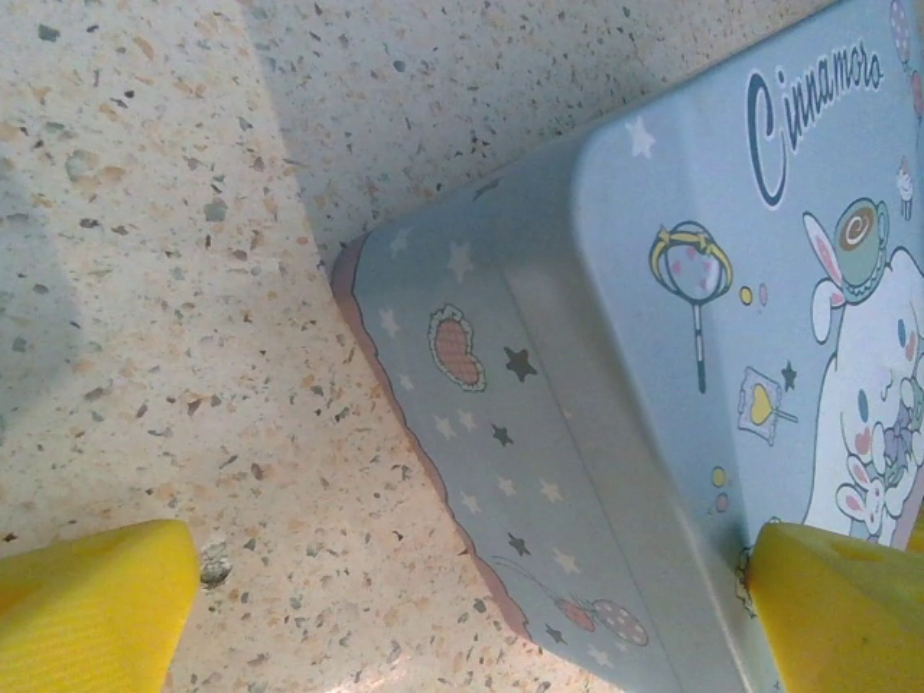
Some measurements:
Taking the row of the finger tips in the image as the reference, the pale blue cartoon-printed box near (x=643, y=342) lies above it.
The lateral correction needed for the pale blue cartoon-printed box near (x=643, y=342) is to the right.
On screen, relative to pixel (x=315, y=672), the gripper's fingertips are higher.
